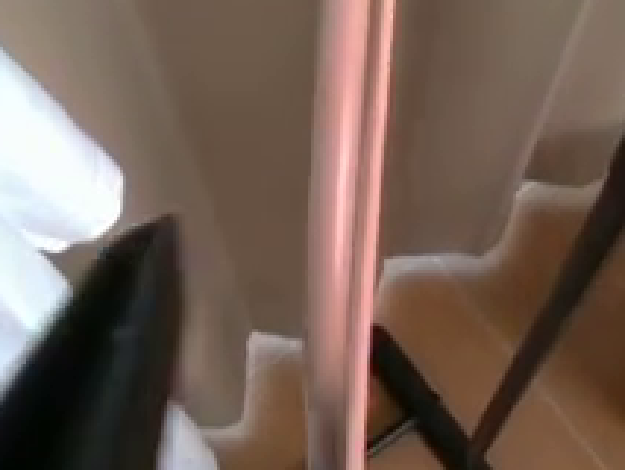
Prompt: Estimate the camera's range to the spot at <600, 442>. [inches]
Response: 43.9in

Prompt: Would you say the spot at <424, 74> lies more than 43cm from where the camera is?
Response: Yes

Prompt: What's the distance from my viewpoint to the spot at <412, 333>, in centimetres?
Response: 119.0cm

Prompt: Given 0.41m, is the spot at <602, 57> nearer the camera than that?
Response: No

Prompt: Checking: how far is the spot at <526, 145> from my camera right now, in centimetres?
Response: 95.8cm

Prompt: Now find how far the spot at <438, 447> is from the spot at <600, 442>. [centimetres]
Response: 19.7cm

